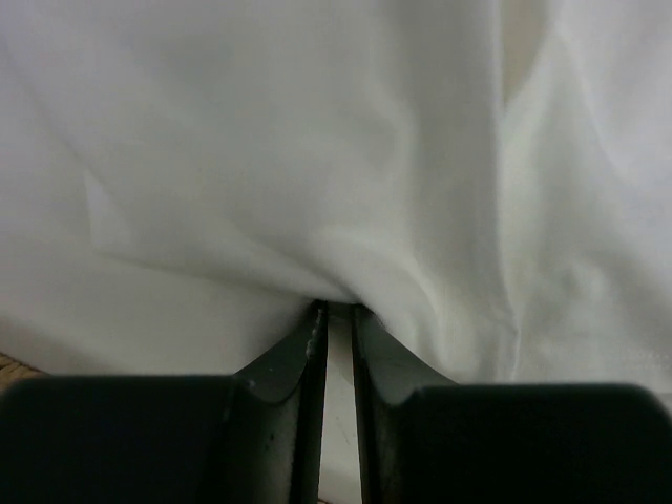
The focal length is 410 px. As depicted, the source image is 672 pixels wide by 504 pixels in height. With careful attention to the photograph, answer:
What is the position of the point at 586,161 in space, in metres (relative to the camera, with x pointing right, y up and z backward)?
(0.075, 0.028, -0.124)

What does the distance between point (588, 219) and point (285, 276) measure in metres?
0.106

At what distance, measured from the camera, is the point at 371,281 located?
5.81 inches

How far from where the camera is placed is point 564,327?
15.2 cm

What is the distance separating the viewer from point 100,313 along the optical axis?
0.168 metres

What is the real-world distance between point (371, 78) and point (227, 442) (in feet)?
0.364

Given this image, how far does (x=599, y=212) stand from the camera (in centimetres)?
13.0

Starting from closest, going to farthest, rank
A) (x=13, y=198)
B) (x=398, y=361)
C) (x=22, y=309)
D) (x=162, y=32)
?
(x=398, y=361), (x=162, y=32), (x=13, y=198), (x=22, y=309)

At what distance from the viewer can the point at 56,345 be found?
0.586ft

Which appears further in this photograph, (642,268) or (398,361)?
(642,268)

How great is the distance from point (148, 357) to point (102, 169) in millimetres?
83

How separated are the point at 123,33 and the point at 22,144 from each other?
0.052 m

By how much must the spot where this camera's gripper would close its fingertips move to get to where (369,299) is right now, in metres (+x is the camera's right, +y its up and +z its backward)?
(0.012, 0.002, 0.000)

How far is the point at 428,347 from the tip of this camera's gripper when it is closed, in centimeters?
4.1

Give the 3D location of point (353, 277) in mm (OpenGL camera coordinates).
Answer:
(4, -9, -148)

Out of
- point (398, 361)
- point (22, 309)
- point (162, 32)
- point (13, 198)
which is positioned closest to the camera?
point (398, 361)

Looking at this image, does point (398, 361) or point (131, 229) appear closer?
point (398, 361)

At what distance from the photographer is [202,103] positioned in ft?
0.439

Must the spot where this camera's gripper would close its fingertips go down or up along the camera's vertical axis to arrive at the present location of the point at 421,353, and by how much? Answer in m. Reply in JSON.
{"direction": "down", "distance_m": 0.020}

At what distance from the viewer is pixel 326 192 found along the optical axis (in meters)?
0.139

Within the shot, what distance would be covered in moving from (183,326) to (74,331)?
48 mm

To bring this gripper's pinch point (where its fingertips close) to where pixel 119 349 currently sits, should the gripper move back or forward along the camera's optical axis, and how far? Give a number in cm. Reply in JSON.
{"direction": "forward", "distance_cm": 2.8}

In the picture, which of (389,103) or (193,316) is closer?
(389,103)

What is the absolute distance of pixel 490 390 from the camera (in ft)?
0.112

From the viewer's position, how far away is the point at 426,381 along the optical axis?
0.251 feet

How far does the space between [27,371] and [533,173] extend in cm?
22.6

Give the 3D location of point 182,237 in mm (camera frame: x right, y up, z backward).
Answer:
(-59, 6, -152)
